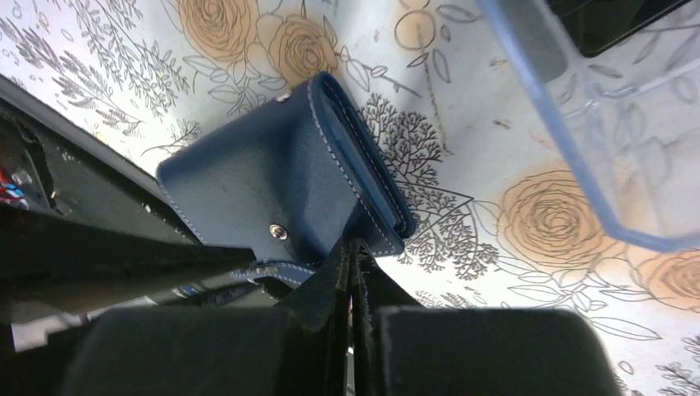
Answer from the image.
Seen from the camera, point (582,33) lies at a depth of 8.7 cm.
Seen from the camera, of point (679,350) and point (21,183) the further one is point (21,183).
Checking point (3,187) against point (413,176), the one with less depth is point (413,176).
